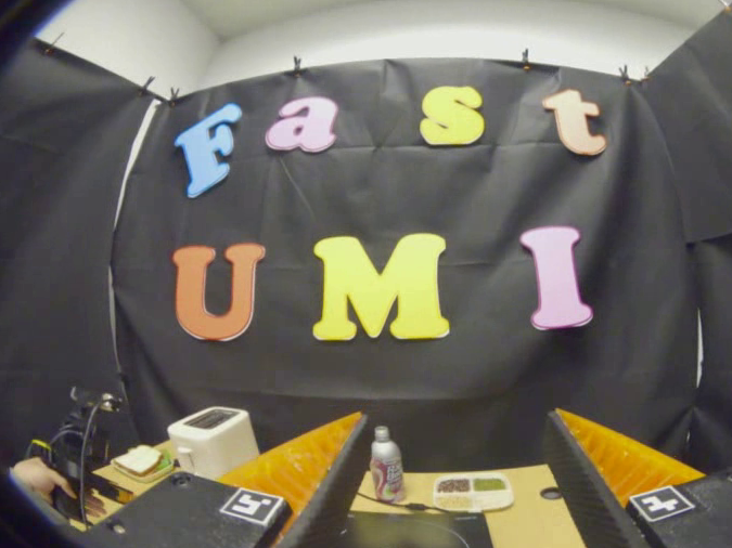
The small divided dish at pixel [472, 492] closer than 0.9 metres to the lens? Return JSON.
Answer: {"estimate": true}
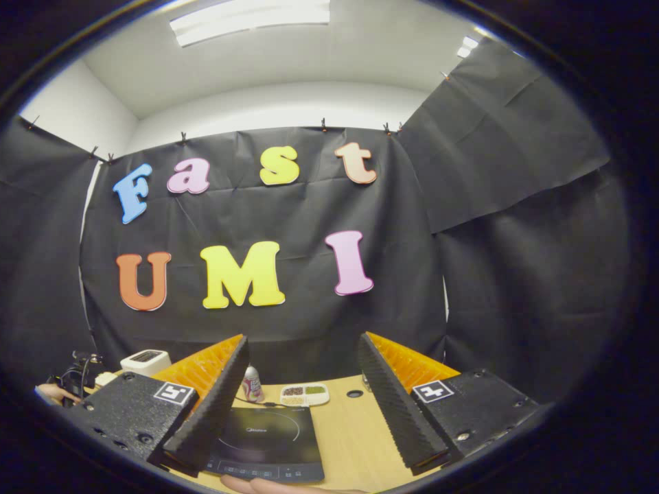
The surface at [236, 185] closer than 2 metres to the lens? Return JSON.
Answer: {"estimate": true}
